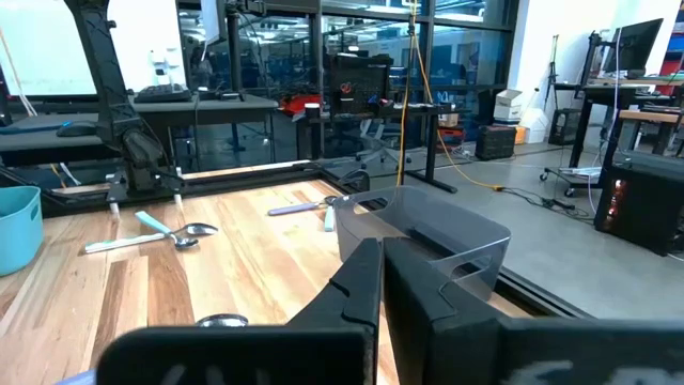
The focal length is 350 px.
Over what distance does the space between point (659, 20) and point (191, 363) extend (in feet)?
12.053

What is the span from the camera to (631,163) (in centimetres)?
236.1

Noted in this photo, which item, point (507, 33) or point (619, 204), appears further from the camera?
point (507, 33)

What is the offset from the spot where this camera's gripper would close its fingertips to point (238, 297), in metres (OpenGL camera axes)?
(-0.136, -0.101, -0.290)

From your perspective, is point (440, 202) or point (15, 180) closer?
point (440, 202)

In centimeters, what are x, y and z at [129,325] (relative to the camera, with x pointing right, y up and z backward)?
(-22.4, -13.5, -35.3)

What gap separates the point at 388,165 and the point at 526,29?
2920 mm

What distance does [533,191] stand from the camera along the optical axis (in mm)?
3319

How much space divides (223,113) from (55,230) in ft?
2.032

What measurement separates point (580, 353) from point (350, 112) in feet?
8.090

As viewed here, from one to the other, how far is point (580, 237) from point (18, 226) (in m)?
2.886

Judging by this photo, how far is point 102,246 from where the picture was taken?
1.647ft

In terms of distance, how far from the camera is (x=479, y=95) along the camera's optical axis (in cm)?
519.9

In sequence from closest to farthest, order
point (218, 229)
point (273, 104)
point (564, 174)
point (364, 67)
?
point (218, 229)
point (273, 104)
point (364, 67)
point (564, 174)

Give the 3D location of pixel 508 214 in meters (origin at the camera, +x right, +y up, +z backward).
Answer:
(1.305, -0.166, -2.820)

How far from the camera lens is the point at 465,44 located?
481.6 centimetres

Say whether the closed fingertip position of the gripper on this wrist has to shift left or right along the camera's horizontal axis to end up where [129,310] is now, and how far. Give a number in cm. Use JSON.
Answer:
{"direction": "left", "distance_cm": 24.8}

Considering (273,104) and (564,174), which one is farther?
(564,174)

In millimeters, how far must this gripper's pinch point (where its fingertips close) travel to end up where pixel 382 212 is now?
410

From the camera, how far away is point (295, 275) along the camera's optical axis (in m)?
0.446

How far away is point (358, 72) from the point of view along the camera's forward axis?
7.730 ft

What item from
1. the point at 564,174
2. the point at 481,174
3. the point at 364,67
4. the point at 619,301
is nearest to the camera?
the point at 619,301

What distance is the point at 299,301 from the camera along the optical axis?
39.6 centimetres

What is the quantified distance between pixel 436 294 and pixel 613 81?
3.617 m

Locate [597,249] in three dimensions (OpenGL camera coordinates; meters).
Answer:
(1.649, -0.367, -2.268)

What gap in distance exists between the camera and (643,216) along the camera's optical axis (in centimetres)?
227.2

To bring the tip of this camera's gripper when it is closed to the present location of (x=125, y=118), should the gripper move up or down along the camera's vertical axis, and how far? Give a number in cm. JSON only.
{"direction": "up", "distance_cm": 15.4}
